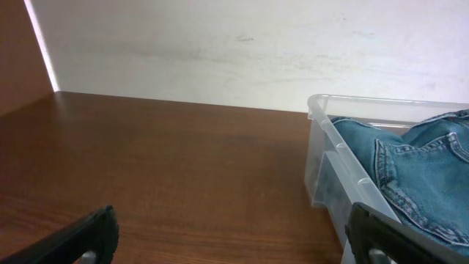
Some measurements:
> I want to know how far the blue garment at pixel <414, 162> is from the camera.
268mm
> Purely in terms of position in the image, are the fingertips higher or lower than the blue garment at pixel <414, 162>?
Lower
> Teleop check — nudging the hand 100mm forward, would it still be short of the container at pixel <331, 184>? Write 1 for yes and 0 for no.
1
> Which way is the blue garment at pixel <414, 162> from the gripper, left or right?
Right
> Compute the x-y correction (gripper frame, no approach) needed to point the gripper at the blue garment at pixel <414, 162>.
204mm right, 76mm down
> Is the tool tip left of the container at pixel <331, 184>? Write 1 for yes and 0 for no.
1
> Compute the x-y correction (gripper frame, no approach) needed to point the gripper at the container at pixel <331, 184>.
123mm right, 120mm down
